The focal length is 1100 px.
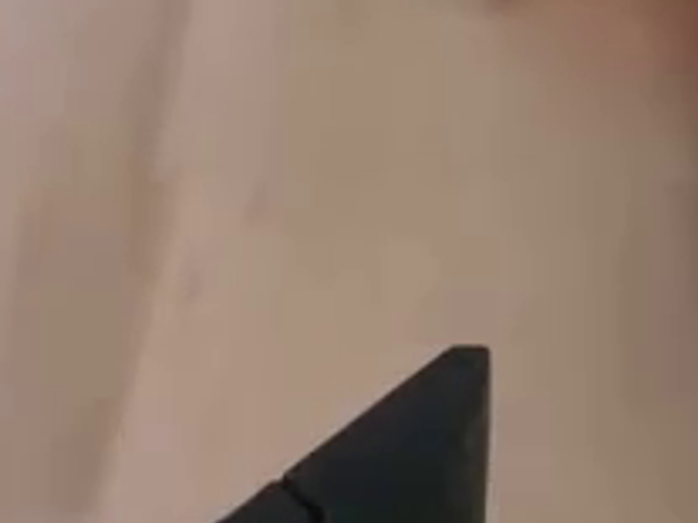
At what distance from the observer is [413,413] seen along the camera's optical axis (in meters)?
0.088

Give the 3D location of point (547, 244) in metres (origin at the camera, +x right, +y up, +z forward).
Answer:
(0.041, 0.003, 0.221)

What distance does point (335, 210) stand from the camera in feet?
0.729

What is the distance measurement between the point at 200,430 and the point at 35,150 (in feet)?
0.236

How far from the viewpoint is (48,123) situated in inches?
9.12

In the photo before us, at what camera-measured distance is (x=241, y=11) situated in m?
0.259

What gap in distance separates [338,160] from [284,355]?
0.050 metres

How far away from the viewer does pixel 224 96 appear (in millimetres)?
241

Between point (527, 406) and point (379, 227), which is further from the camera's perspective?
point (379, 227)

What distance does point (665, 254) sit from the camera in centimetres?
22.1

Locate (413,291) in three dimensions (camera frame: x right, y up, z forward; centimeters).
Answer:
(1.3, -0.6, 21.1)

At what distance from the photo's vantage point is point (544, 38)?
0.263 metres

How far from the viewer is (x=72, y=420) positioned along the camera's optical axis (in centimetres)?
18.9

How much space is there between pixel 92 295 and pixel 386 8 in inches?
4.11

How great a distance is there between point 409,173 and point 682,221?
5.9cm

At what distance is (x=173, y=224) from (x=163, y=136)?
0.024m

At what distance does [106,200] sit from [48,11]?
0.058 m

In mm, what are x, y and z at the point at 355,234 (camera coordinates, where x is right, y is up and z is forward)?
(2, 5, 219)

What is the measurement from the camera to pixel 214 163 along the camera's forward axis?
228 millimetres
